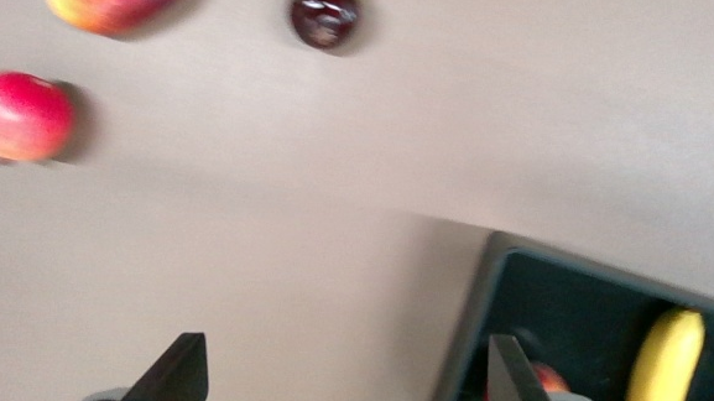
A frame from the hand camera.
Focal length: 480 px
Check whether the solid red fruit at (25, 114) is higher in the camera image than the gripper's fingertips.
Yes.
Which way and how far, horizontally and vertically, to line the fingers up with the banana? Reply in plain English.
The offset is 260 millimetres right and 118 millimetres down.
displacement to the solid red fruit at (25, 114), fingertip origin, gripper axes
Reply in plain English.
That's 295 millimetres left, 96 millimetres up and 255 millimetres forward.
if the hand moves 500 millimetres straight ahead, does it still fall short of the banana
no
